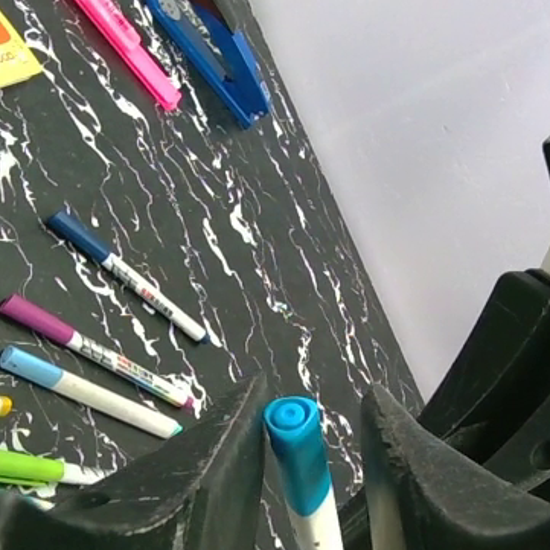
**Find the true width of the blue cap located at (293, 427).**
Approximately 11 mm

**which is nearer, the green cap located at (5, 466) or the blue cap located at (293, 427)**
The blue cap

